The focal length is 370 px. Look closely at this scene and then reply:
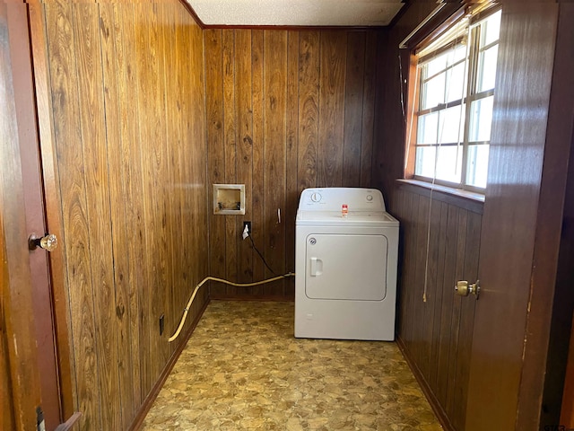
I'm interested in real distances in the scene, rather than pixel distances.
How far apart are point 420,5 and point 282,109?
1282mm

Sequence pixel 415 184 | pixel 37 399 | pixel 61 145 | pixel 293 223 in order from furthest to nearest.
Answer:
pixel 293 223 → pixel 415 184 → pixel 61 145 → pixel 37 399

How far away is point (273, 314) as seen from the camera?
10.1 ft

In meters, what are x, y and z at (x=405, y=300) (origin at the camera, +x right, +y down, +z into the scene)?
(0.78, 0.56, 2.46)

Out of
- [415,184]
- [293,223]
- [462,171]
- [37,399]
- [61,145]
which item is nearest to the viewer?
[37,399]

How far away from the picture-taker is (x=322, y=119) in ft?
10.2

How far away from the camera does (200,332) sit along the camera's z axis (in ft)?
8.95

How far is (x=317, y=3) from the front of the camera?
2.49 m

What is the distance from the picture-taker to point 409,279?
2387 mm

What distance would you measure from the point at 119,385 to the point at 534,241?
160 cm

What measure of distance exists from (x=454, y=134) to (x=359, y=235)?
877 mm

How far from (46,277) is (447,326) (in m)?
1.64

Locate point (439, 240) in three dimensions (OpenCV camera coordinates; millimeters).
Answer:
(769, 125, 1896)

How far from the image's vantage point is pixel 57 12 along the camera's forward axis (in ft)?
3.69

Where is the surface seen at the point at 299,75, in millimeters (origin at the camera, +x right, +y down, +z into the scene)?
(99, -1135, 3051)

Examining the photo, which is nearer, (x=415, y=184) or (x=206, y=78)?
(x=415, y=184)

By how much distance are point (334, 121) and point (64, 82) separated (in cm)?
226

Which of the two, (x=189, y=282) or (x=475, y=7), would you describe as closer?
(x=475, y=7)

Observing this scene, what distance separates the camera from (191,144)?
270 centimetres

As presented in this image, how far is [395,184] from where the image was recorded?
8.80ft

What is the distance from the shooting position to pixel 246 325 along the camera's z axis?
113 inches

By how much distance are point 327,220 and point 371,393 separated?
1.08m

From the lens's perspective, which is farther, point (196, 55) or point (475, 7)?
point (196, 55)
